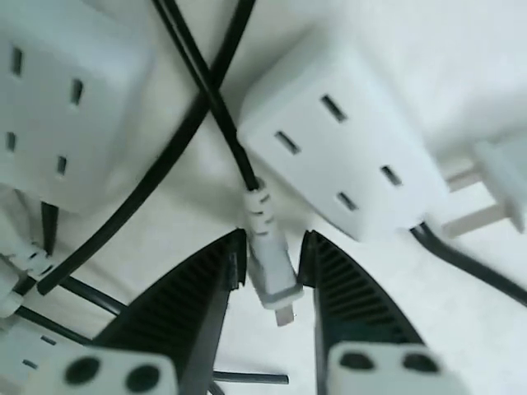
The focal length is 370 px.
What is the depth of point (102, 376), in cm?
7.0
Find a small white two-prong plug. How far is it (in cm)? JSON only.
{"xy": [268, 268], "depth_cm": 12.2}
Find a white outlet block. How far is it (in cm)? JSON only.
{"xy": [338, 155], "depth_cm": 8.6}
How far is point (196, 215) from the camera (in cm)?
13.0
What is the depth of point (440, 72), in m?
0.093
